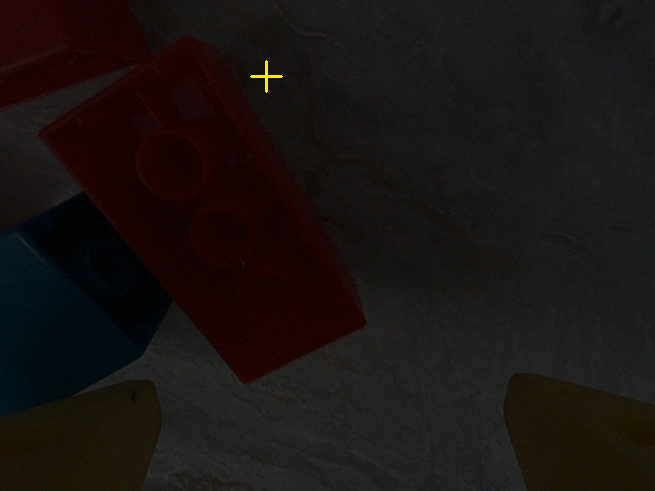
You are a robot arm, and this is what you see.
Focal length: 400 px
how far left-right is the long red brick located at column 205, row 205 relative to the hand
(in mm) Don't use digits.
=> left: twenty-five millimetres
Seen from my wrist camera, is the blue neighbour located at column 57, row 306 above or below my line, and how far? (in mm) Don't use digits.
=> up: thirty-two millimetres
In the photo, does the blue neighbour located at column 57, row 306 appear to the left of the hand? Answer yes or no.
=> yes
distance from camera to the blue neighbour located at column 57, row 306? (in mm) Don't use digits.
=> seventy millimetres
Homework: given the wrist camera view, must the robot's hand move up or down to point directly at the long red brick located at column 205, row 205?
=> up
